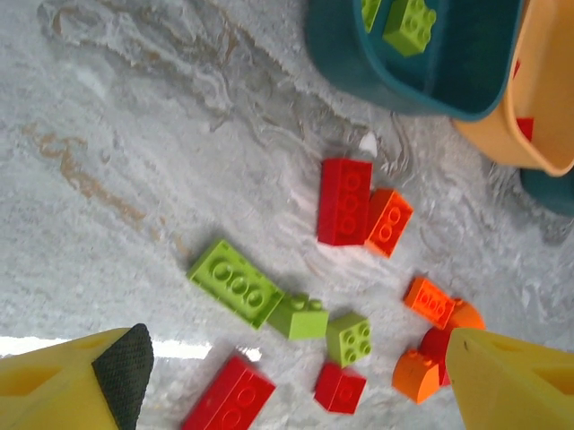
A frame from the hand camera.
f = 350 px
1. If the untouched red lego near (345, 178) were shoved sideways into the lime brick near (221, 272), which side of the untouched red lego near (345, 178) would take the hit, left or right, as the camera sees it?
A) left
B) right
A) left
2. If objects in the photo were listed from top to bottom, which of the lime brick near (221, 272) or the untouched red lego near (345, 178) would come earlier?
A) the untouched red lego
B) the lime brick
A) the untouched red lego
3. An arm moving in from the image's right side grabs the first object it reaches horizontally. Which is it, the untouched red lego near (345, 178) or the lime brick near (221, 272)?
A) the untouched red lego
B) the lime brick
A) the untouched red lego
